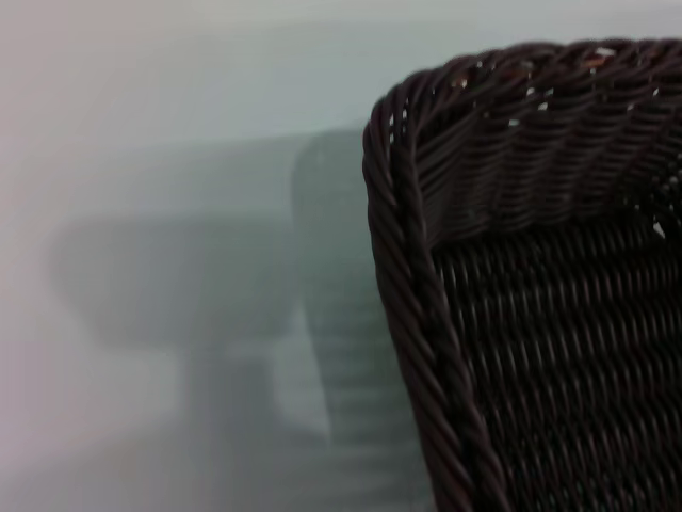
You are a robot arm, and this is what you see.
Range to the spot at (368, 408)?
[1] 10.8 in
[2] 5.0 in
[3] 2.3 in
1
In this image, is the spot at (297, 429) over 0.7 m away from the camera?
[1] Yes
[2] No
2
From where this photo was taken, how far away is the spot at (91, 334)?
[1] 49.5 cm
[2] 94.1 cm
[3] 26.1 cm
3
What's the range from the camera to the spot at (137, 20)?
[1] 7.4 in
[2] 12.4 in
2
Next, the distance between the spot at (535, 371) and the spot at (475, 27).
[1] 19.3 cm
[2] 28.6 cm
1
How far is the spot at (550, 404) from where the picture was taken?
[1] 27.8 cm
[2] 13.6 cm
1
